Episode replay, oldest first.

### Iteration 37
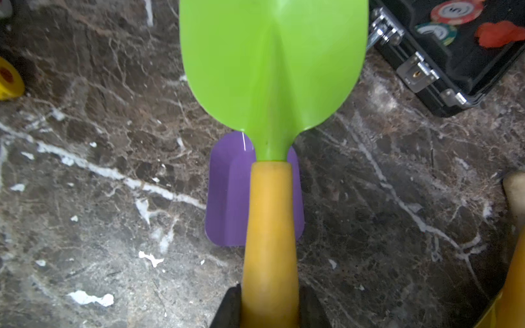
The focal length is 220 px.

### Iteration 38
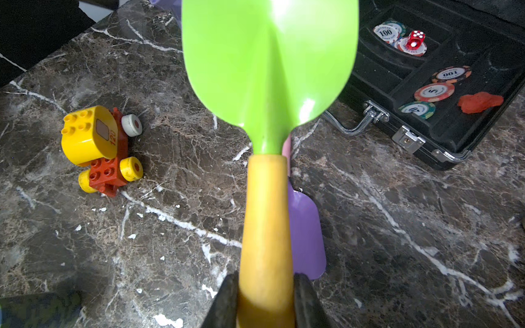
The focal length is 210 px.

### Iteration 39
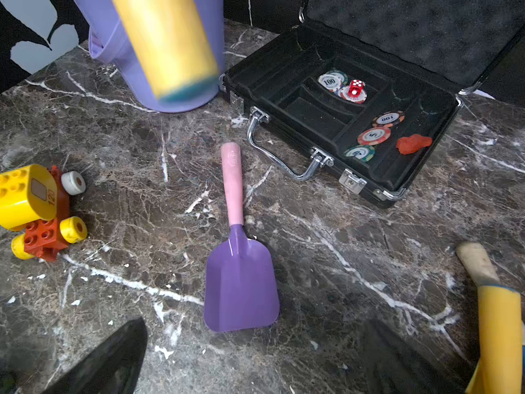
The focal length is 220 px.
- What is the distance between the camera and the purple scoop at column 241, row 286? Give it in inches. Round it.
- The depth at the purple scoop at column 241, row 286 is 9 in.
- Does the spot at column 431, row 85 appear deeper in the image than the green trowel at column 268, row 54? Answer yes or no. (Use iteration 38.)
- yes
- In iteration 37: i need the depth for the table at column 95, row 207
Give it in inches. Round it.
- From the lens, the table at column 95, row 207 is about 7 in away.
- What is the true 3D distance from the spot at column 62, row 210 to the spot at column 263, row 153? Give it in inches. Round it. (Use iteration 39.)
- The direct distance between the spot at column 62, row 210 and the spot at column 263, row 153 works out to 10 in.
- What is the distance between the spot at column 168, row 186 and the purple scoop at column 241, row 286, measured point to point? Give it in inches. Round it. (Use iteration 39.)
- The spot at column 168, row 186 and the purple scoop at column 241, row 286 are 6 in apart.
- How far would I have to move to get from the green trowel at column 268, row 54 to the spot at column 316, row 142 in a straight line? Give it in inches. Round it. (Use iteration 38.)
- The vector from the green trowel at column 268, row 54 to the spot at column 316, row 142 has a length of 8 in.
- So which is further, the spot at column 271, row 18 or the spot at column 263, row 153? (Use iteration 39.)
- Depth comparison of the spot at column 271, row 18 and the spot at column 263, row 153: the farther is the spot at column 271, row 18.
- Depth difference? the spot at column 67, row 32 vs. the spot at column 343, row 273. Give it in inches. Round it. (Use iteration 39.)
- The extra depth of the spot at column 67, row 32 over the spot at column 343, row 273 is 8 in.
